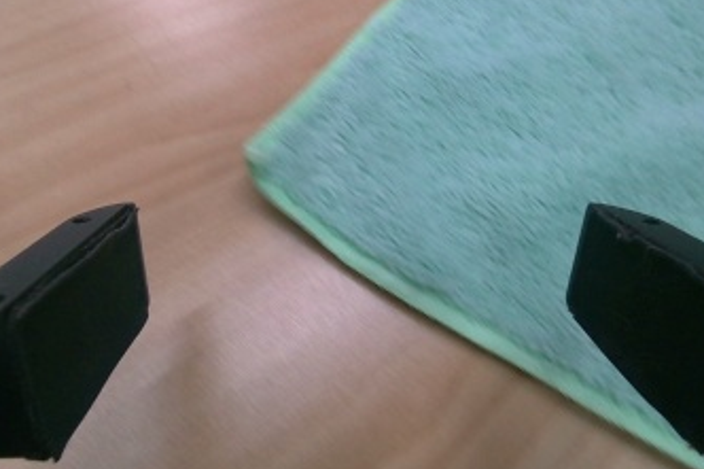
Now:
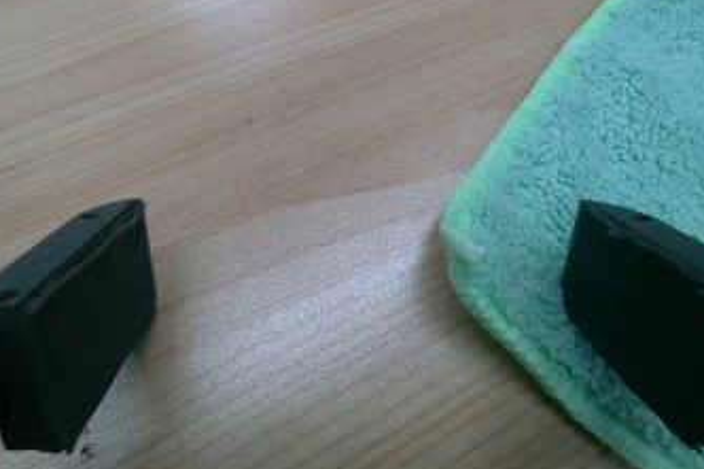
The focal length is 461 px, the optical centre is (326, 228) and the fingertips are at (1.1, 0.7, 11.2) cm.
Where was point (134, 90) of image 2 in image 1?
[38, 70]
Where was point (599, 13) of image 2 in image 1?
out of view
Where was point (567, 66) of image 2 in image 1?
[365, 36]
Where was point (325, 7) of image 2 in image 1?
[190, 3]
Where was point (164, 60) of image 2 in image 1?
[62, 47]
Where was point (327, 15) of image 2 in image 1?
[191, 9]
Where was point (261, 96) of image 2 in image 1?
[136, 69]
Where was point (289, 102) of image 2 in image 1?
[157, 73]
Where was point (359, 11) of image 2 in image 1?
[216, 4]
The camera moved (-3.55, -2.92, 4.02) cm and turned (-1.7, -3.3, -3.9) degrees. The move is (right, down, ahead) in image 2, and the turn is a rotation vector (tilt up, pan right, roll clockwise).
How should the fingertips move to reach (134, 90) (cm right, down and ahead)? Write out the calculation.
In image 1: (38, 70)
Lens distortion: small
Corrected for the turn = (38, 70) rotated by (1.7, 3.3, 3.9) degrees = (82, 42)
Parallax in x = 82 - 134 = -52 px
Pixels from centre = 82 - 326 = -244 px
Depth = (focal length · move right - pixels from centre · move ahead) / parallax = (461 · (-3.55) - (-244) · 4.02) / (-52) = (-1636.55 - (-980.88)) / (-52) = -655.67 / (-52) = 12.6 cm
Right of the camera = (x - centre x) · depth / focal length = (134 - 326) · 12.6 / 461 = -5.2 cm
Down from the camera = (y - centre y) · depth / focal length = (90 - 228) · 12.6 / 461 = -3.8 cm
From the fingertips = (right, down, depth) - fingertips = (-5.2, -3.8, 12.6) - (1.1, 0.7, 11.2) = (-6.3, -4.5, 1.4) cm
Between the fingers? no
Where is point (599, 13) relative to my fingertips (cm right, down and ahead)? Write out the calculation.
In image 1: out of view, so can't triangulate
Depth ≈ 13.0 cm
Right of the camera = (x - centre x) · depth / focal length = (599 - 326) · 13.0 / 461 = 7.7 cm
Down from the camera = (y - centre y) · depth / focal length = (13 - 228) · 13.0 / 461 = -6.1 cm
From the fingertips = (right, down, depth) - fingertips = (7.7, -6.1, 13.0) - (1.1, 0.7, 11.2) = (6.6, -6.8, 1.8) cm
Between the fingers? no
